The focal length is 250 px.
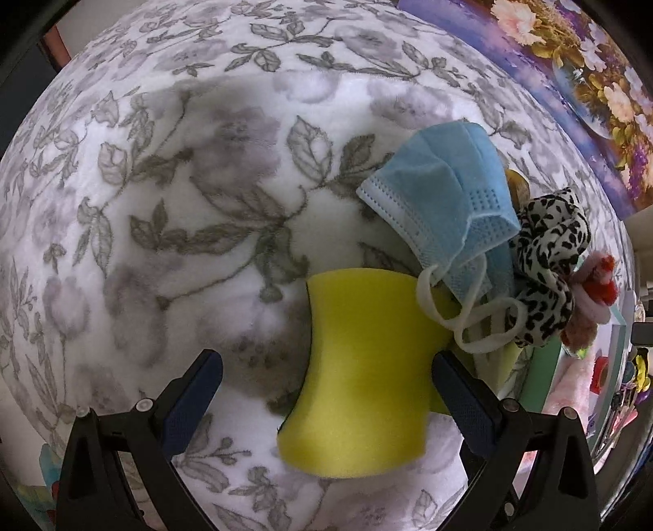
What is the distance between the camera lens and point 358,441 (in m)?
0.09

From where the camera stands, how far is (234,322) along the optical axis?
12.0 cm

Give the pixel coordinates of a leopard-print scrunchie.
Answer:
(547, 261)

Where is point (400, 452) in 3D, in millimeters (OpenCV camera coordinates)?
(34, 79, 92)

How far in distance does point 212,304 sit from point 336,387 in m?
0.07

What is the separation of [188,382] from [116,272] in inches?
3.53

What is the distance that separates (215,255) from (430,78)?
0.23 m

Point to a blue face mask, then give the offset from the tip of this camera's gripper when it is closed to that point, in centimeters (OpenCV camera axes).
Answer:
[444, 191], offset (4.5, -6.8, -4.8)

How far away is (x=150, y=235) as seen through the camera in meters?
0.12

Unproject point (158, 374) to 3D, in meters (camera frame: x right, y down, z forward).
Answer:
(-0.093, 0.052, 0.110)

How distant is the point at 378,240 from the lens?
13.4cm

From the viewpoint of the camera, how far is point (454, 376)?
3.33 inches

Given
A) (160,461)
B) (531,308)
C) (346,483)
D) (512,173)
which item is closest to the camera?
(160,461)

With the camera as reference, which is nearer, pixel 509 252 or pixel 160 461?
pixel 160 461

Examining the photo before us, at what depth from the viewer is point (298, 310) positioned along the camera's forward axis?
0.12 m

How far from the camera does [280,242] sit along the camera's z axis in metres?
0.13

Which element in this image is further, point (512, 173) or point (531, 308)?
point (512, 173)

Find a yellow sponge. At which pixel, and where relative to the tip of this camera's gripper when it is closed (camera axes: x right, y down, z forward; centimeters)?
(363, 368), offset (1.5, 0.0, -3.6)

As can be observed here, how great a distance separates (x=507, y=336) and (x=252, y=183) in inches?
5.64

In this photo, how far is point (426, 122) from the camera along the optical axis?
5.88 inches
